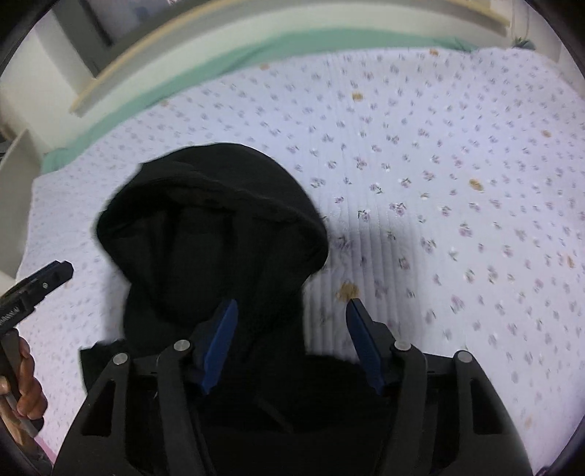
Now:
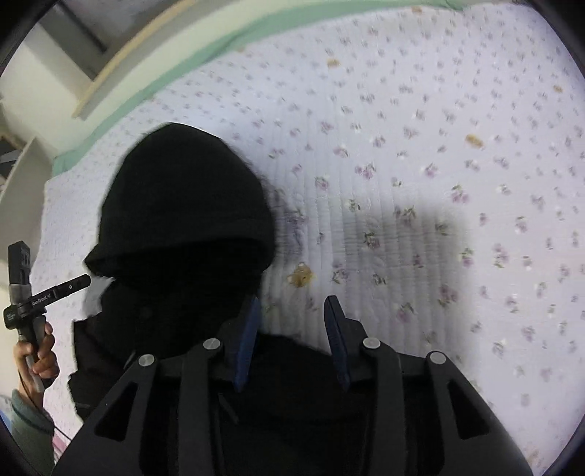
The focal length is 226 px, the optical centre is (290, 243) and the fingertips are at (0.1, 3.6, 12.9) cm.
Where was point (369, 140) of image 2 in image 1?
[397, 179]
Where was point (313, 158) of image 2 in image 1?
[353, 192]
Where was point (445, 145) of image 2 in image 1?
[455, 188]
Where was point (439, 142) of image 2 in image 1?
[450, 185]
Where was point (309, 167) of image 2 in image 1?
[350, 200]
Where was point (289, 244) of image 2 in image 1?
[335, 265]
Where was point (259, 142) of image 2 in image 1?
[297, 170]
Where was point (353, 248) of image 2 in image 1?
[389, 270]
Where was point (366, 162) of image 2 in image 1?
[397, 199]
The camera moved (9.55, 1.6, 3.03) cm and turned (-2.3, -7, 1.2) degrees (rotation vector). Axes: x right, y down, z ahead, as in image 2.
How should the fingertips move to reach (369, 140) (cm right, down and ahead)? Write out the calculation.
Match in image 1: (397, 179)
Lens distortion: too large to triangulate
Depth ≈ 24.4 cm
Right of the camera ≈ 9.6 cm
Down from the camera ≈ -12.6 cm
Offset = (right, down, depth) - fingertips = (9.6, -12.6, 24.4) - (0.1, 3.6, 12.9) = (9.5, -16.2, 11.5) cm
Is that point where the fingertips would close? no
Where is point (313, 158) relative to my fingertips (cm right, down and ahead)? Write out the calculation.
Match in image 1: (353, 192)
Lens distortion: small
Without the rotation = (353, 192) rotated by (2.3, 7, -1.2) degrees = (384, 178)
Disparity in x = 384 - 313 = 71 px
Pixels from centre = 384 - 290 = 94 px
Depth = (focal length · move right - pixels from centre · move ahead) / disparity = (226 · 9.55 - 94 · 3.03) / 71 = (2158.3 - 284.82) / 71 = 1873.48 / 71 = 26.4 cm
Right of the camera ≈ 2.8 cm
Down from the camera ≈ -10.5 cm
Offset = (right, down, depth) - fingertips = (2.8, -10.5, 26.4) - (0.1, 3.6, 12.9) = (2.7, -14.1, 13.5) cm
Is that point where the fingertips would close? no
